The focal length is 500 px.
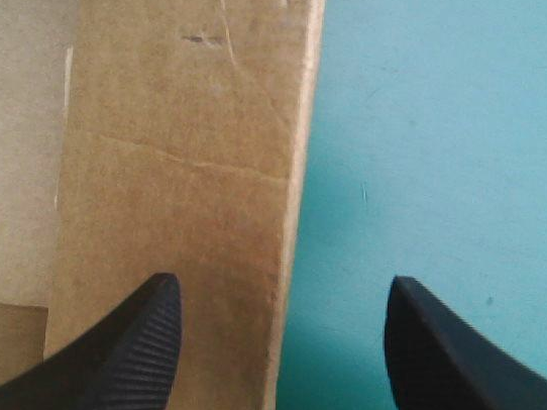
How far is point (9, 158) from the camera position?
0.220m

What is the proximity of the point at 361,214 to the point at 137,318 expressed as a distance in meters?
0.148

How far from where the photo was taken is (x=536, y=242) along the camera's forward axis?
0.228 m

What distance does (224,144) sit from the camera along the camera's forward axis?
0.409ft

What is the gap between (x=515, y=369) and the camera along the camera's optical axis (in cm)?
8.2

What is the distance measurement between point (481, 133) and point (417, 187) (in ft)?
0.120

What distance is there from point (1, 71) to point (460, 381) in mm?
215

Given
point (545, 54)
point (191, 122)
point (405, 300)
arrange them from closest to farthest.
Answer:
point (405, 300), point (191, 122), point (545, 54)

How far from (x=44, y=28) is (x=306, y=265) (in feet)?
0.502

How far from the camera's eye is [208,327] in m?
0.131

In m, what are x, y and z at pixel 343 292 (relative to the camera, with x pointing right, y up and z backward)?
(0.032, -0.040, -0.233)

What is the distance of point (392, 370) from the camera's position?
0.383ft

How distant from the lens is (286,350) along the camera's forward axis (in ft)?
0.776

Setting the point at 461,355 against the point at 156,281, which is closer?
the point at 461,355

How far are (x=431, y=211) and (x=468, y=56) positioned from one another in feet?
0.230

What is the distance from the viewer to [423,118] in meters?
0.220

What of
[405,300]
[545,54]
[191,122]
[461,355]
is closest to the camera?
[461,355]

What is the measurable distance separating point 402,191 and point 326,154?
38 millimetres

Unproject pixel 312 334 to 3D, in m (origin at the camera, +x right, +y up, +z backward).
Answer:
(0.018, -0.060, -0.236)

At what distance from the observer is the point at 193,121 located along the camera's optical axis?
0.131 meters

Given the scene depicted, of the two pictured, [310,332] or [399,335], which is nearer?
[399,335]

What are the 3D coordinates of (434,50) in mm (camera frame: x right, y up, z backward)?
(70, 67, -215)
